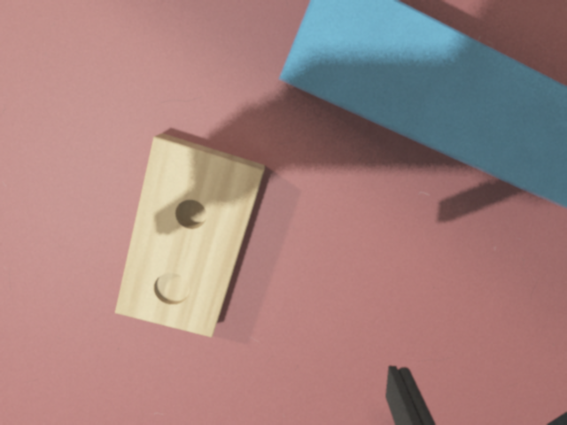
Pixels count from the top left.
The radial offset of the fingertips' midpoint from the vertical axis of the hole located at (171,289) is 3.1 cm.
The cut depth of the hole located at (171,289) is 0.3 cm.
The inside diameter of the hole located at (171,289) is 1.7 cm.
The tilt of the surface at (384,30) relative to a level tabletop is 0°.
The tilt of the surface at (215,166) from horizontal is 0°.
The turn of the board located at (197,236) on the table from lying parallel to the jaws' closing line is 73°.
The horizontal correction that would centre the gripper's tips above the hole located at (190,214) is 2.2 cm.
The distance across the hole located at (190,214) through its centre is 1.4 cm.
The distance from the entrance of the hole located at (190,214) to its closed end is 0.7 cm.
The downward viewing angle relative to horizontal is 72°.
